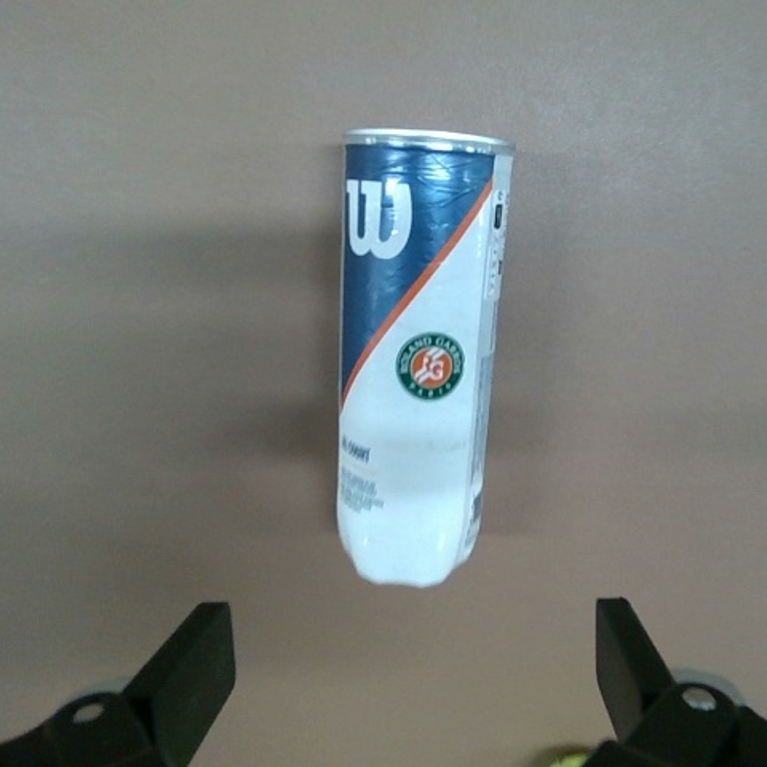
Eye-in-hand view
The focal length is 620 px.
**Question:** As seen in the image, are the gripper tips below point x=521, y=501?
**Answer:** Yes.

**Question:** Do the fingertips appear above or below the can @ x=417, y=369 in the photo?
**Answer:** In the photo, the fingertips are below the can @ x=417, y=369.

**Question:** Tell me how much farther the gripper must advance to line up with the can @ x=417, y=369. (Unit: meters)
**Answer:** 0.110 m from the fingertips.

